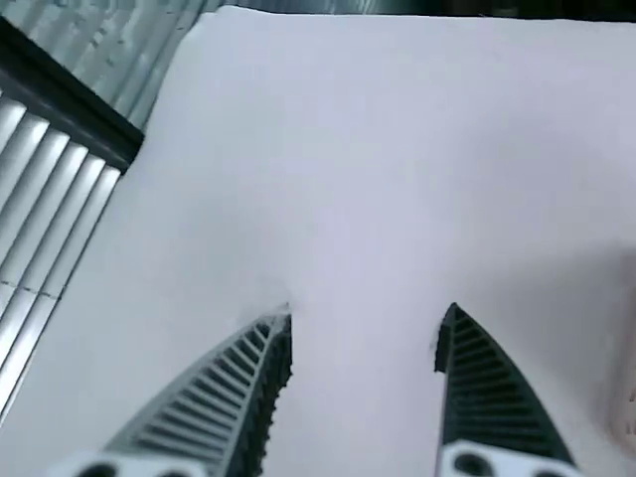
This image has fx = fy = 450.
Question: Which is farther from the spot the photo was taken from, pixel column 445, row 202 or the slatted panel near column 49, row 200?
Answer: slatted panel near column 49, row 200

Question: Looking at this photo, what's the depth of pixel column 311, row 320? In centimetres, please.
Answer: 34.8

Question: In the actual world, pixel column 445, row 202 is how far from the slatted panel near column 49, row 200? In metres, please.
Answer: 0.381

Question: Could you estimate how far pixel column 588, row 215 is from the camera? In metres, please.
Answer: 0.303

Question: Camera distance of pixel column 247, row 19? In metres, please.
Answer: 0.473

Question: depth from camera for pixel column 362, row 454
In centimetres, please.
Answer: 30.5

